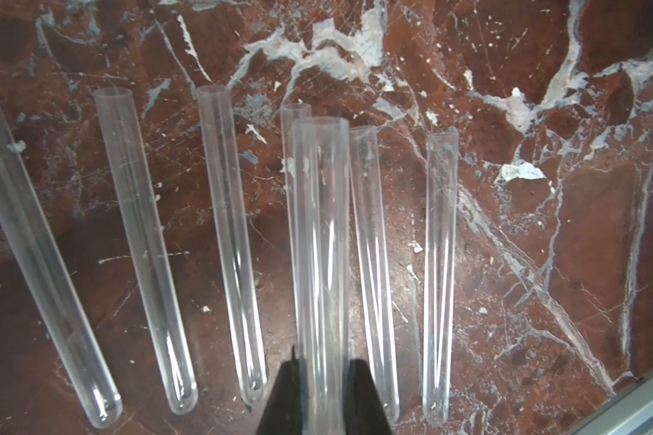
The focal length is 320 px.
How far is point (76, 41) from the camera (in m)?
0.148
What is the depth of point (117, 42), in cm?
15.0
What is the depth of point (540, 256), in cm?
18.6
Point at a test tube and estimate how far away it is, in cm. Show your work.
Position in the image: (114, 99)
Endpoints: (111, 87), (186, 412)
Span in pixels = √((186 - 111)² + (412 - 87)²) = 334 px
True span ≈ 15.9 cm
Depth = focal length · true span / span in pixels = 320 · 15.9 / 334 = 15.2 cm
